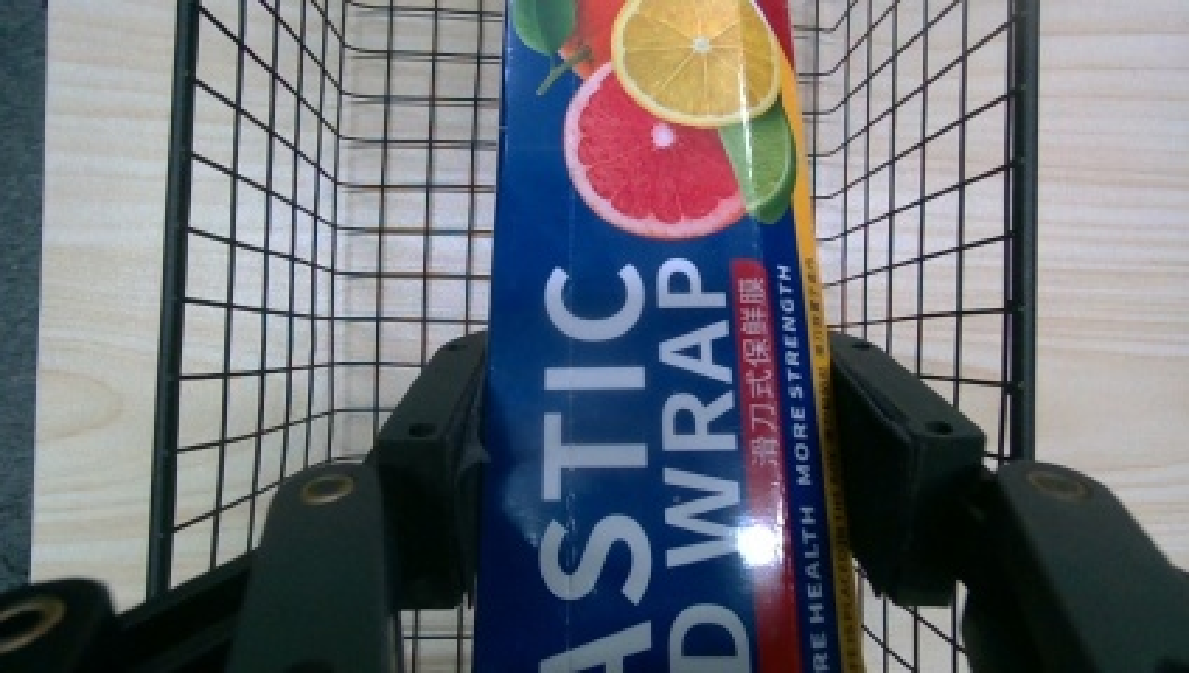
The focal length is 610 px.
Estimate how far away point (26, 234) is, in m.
0.785
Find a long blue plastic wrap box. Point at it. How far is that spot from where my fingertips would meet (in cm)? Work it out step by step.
Where the fingertips would meet: at (646, 377), depth ≈ 11.4 cm
Long blue plastic wrap box: at (651, 422), depth ≈ 7.4 cm
Ahead = object depth − fingertip depth = 7.4 − 11.4 = -4.0 cm
Right of the fingertips ≈ -0.3 cm
Down from the fingertips ≈ 0.3 cm
Distance = √(ahead² + right² + down²) = √((-4.0)² + (-0.3)² + 0.3²) = 4.0 cm
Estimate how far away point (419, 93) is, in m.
0.177
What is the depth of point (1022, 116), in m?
0.109
